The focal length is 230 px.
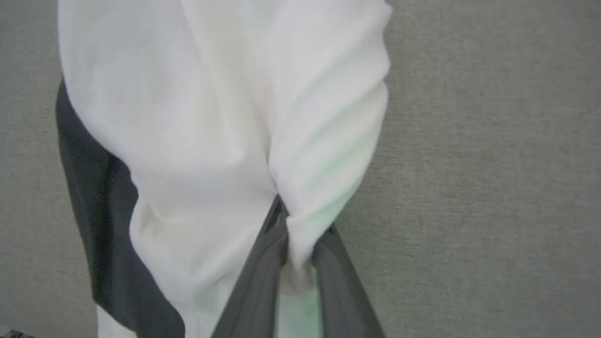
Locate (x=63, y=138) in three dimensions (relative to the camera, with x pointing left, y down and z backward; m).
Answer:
(0.161, -0.021, -0.152)

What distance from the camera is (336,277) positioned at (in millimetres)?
62

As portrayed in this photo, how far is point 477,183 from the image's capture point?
0.127m

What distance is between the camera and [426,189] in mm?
129

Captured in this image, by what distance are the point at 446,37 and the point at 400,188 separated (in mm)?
103

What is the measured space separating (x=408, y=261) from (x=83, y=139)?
0.219 meters

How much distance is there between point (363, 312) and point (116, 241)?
166 millimetres

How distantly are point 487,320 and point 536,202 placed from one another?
0.070 metres

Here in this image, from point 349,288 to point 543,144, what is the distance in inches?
5.96

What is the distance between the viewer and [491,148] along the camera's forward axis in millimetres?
129

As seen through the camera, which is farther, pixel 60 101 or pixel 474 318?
pixel 60 101

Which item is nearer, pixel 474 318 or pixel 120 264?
pixel 474 318

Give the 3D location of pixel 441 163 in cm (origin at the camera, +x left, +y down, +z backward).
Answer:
(-8.1, -0.3, -13.0)

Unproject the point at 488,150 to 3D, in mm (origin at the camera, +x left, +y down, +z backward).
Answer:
(-108, -10, -129)

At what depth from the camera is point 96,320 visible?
154 mm

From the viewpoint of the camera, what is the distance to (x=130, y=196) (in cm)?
14.8

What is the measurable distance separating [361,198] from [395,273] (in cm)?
4.5

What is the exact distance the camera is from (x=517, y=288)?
4.68 inches

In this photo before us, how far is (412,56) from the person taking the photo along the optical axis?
0.143 metres

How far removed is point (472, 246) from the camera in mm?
123
